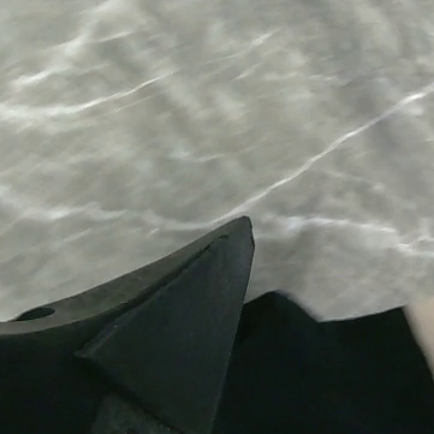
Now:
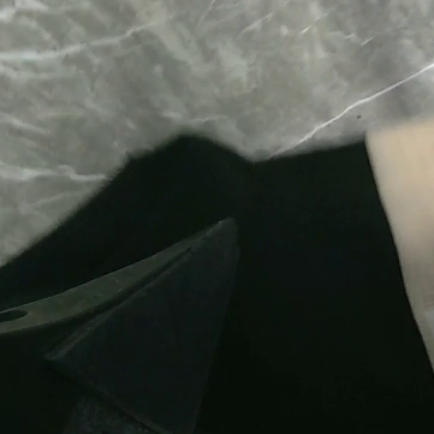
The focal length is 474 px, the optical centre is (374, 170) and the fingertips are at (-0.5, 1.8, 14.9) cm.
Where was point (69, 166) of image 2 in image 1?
[96, 203]
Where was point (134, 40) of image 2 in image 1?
[144, 92]
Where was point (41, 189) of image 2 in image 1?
[73, 224]
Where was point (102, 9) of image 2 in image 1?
[117, 68]
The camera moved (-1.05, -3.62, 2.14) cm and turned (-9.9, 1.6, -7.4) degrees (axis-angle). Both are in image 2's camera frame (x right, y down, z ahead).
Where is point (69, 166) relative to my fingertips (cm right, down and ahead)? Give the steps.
In image 1: (96, 203)
Lens distortion: small
With the camera's turn undone = (96, 203) rotated by (9.9, -1.6, 7.4) degrees = (78, 83)
Shift in y = 83 − 166 = -83 px
Pixels from centre = 83 − 170 = -87 px
Depth = (focal length × move down − pixels from centre × move ahead) ÷ shift = (474 × (-3.62) − (-87) × 2.14) ÷ (-83) = (-1715.88 − (-186.18)) ÷ (-83) = -1529.7 ÷ (-83) = 18.4 cm
Right of the camera ≈ -12.0 cm
Down from the camera ≈ -0.2 cm
From the fingertips = (right, down, depth) − fingertips = (-12.0, -0.2, 18.4) − (-0.5, 1.8, 14.9) = (-11.5, -2.0, 3.5) cm
Would the fingertips close on that exact spot? no
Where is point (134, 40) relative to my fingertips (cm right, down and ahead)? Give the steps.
In image 1: (144, 92)
Lens distortion: small
With the camera's turn undone = (144, 92) rotated by (9.9, -1.6, 7.4) degrees = (133, -30)
Shift in y = -30 − 40 = -70 px
Pixels from centre = -30 − 170 = -200 px
Depth = (focal length × move down − pixels from centre × move ahead) ÷ shift = (474 × (-3.62) − (-200) × 2.14) ÷ (-70) = (-1715.88 − (-428)) ÷ (-70) = -1287.88 ÷ (-70) = 18.4 cm
Right of the camera = (x − centre x) × depth ÷ focal length = (134 − 374) × 18.4 ÷ 474 = -9.3 cm
Down from the camera = (y − centre y) × depth ÷ focal length = (40 − 170) × 18.4 ÷ 474 = -5.0 cm
From the fingertips = (right, down, depth) − fingertips = (-9.3, -5.0, 18.4) − (-0.5, 1.8, 14.9) = (-8.8, -6.8, 3.5) cm
Would the fingertips close on that exact spot? no
